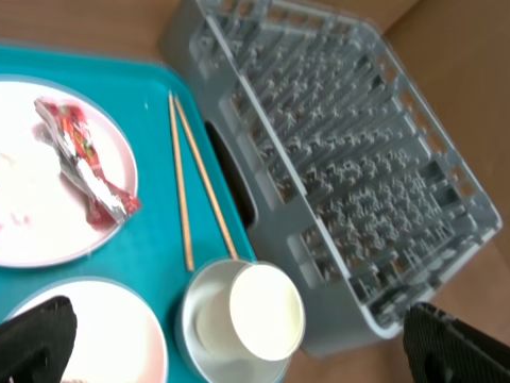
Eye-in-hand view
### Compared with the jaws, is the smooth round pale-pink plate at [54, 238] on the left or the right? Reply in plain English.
The lateral correction needed for the smooth round pale-pink plate at [54, 238] is to the left.

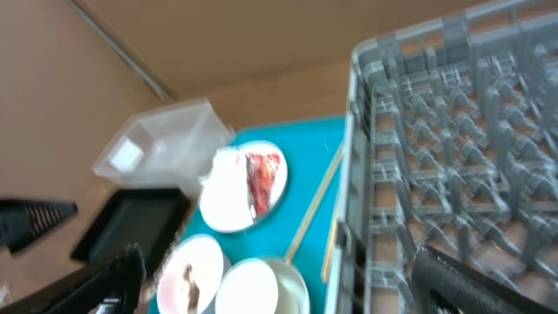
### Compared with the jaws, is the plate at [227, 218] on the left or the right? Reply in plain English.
The lateral correction needed for the plate at [227, 218] is to the left.

